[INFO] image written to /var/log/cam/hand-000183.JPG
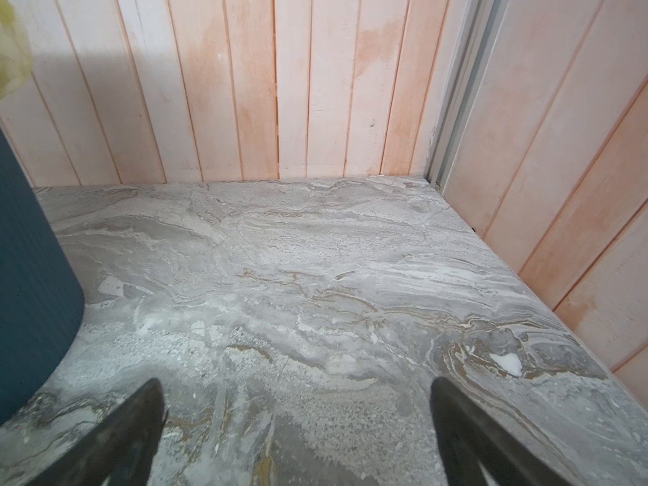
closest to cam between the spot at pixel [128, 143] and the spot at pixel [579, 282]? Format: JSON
{"result": "spot at pixel [579, 282]"}

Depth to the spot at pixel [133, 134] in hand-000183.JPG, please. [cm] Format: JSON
{"result_cm": 40.5}

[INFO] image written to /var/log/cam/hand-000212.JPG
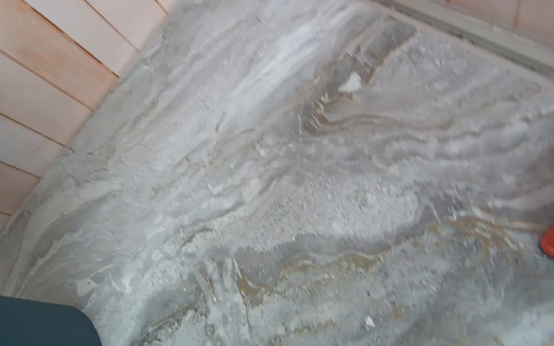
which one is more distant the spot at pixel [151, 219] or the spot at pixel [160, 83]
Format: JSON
{"result": "spot at pixel [160, 83]"}

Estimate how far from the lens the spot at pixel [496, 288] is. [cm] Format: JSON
{"result_cm": 20.5}

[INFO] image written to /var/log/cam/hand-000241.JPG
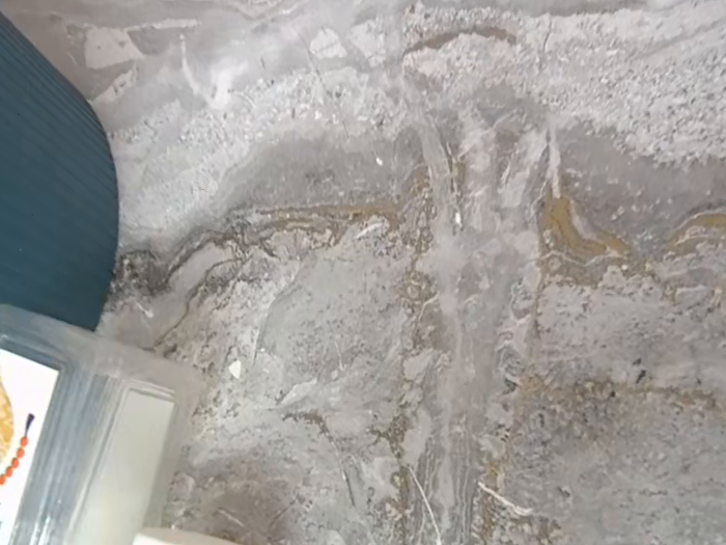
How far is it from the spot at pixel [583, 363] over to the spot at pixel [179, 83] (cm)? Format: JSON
{"result_cm": 19.8}

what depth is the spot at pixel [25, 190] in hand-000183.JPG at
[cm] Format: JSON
{"result_cm": 16.8}

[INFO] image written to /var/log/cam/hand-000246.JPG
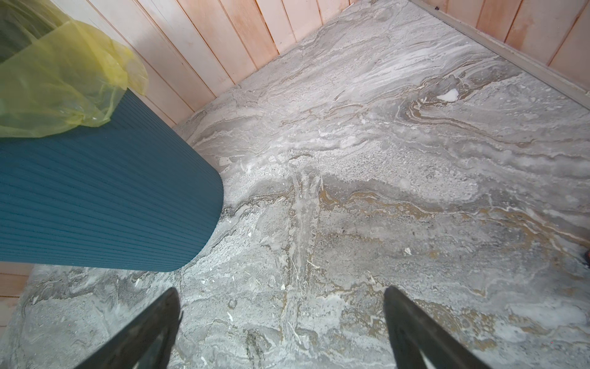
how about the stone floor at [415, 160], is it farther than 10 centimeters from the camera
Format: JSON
{"result": true}

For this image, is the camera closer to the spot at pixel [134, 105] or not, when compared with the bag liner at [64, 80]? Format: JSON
{"result": false}

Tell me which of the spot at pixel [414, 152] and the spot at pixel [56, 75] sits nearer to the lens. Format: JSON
{"result": "spot at pixel [56, 75]"}

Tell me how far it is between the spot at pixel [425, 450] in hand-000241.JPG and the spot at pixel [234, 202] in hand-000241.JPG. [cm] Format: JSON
{"result_cm": 11.9}

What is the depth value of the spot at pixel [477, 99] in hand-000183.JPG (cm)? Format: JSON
{"result_cm": 43.0}

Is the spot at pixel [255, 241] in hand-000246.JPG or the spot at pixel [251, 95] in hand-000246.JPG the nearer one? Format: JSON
{"result": "spot at pixel [255, 241] in hand-000246.JPG"}

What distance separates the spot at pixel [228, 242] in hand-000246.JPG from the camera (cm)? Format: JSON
{"result_cm": 31.5}

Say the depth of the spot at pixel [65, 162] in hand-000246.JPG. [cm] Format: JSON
{"result_cm": 17.1}

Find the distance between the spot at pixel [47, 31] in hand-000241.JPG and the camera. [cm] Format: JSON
{"result_cm": 34.4}

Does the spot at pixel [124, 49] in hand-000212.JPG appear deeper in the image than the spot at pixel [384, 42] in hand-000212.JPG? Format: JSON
{"result": true}

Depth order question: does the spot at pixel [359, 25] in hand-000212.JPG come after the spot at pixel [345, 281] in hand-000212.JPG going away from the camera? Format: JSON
{"result": true}

